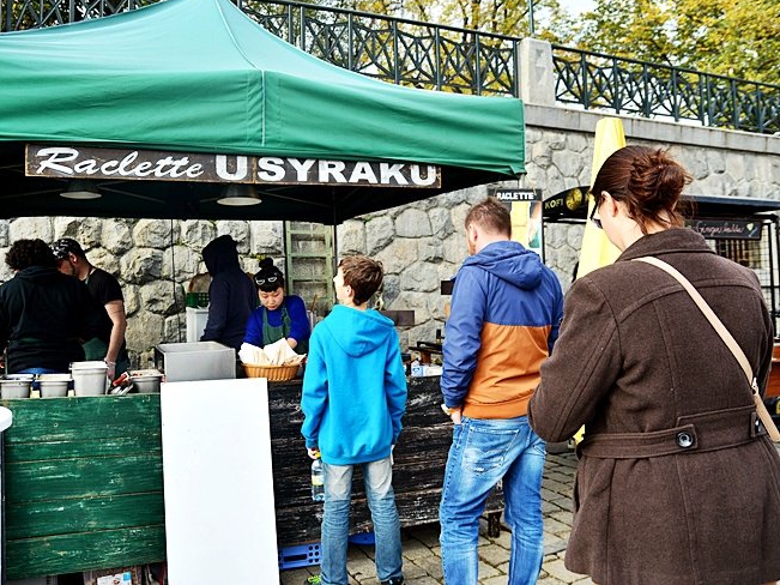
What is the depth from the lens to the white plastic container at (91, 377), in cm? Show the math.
Edges: (71, 378), (107, 378)
Actual span across the view ≈ 18.6 cm
Span in the image = 107 - 71 = 36 px
Focal length ≈ 660 px
Depth = focal length * actual span / span in the image = 660 * 18.6 / 36 = 341.0 cm
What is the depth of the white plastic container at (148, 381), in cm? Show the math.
Edges: (130, 378), (163, 378)
Actual span across the view ≈ 17.6 cm
Span in the image = 163 - 130 = 33 px
Depth = focal length * actual span / span in the image = 660 * 17.6 / 33 = 352.0 cm
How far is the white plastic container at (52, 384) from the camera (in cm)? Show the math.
Edges: (39, 381), (70, 381)
Actual span across the view ≈ 16.2 cm
Span in the image = 70 - 39 = 31 px
Depth = focal length * actual span / span in the image = 660 * 16.2 / 31 = 344.9 cm
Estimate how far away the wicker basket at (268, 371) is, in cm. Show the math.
Edges: (242, 369), (300, 369)
Actual span across the view ≈ 32.7 cm
Span in the image = 300 - 242 = 58 px
Depth = focal length * actual span / span in the image = 660 * 32.7 / 58 = 372.1 cm
